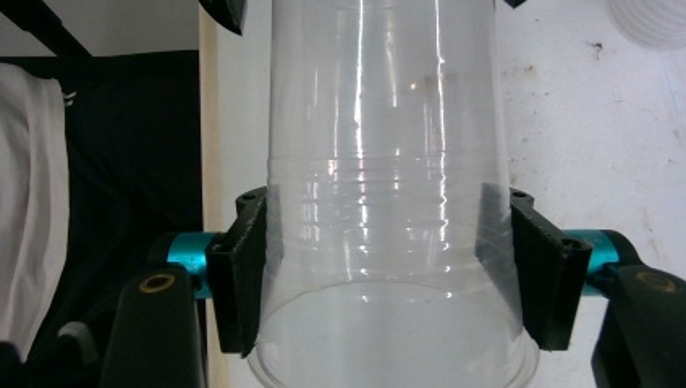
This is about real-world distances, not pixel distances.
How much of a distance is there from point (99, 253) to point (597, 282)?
0.38m

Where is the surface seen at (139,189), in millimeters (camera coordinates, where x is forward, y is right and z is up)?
(357, -207, 4)

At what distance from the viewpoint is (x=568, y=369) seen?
0.657ft

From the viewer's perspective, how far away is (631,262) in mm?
77

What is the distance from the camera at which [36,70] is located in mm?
454

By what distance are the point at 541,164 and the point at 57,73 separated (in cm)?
55.8

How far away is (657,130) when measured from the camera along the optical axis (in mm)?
224

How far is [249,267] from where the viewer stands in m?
0.09

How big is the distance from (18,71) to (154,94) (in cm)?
14.2

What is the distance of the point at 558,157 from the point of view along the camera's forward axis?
0.730ft

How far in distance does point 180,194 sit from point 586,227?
0.35 metres

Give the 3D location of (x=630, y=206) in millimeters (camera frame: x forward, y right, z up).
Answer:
(216, 178, -8)

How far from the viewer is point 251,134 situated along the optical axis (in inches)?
9.06

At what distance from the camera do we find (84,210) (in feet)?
1.10

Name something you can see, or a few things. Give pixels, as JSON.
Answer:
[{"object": "clear plastic cup", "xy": [389, 177]}]

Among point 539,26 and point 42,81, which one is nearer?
point 539,26

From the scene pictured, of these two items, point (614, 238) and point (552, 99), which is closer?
point (614, 238)

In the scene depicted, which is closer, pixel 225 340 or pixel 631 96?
pixel 225 340
